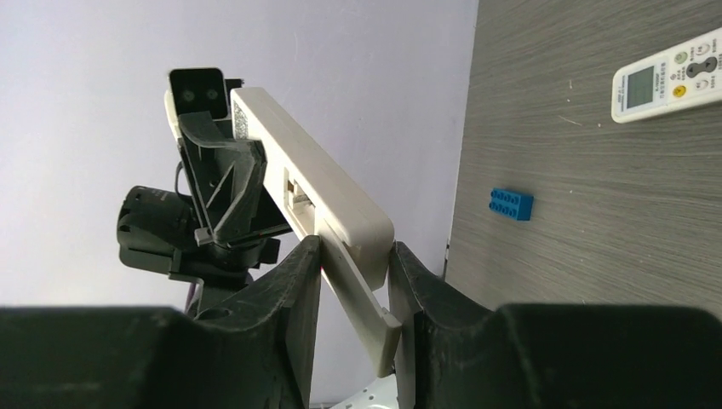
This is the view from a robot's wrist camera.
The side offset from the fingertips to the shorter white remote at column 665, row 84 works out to 24 centimeters right.
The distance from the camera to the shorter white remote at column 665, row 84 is 28 centimeters.
